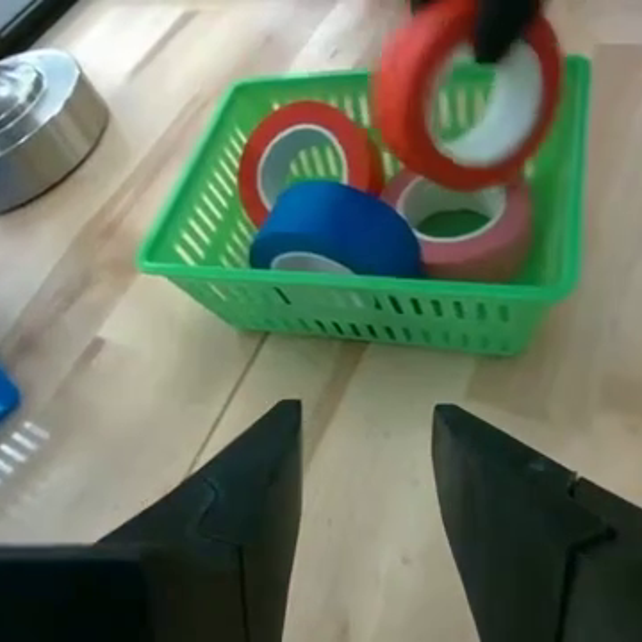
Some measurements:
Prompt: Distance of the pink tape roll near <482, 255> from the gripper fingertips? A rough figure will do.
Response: approx 0.12 meters

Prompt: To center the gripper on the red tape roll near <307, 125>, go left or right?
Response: I'd say left.

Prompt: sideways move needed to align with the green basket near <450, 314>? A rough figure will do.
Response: Roughly 0.03 meters to the right.

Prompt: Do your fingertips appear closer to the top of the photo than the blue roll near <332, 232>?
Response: Nope.

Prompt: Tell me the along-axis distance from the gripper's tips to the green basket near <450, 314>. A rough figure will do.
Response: Something like 0.08 meters.

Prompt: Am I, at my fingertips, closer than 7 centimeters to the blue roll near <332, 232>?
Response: Nope

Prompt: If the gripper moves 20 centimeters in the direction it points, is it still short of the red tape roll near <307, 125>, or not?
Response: Nope

